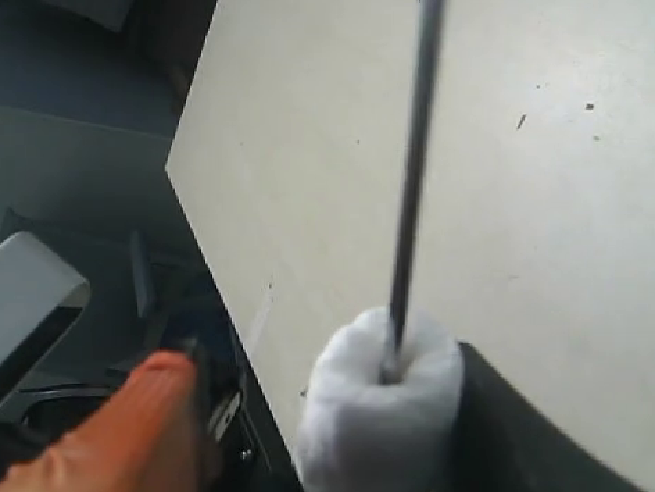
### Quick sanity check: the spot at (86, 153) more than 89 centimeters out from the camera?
Yes

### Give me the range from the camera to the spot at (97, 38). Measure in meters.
1.871 meters from the camera.

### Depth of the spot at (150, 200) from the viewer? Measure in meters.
1.569 meters, roughly.

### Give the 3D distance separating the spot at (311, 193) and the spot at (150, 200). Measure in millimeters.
About 1102 millimeters apart.

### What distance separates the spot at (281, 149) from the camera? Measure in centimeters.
Somewhere near 60.5 centimeters.

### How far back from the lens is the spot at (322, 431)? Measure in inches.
Its depth is about 4.0 inches.

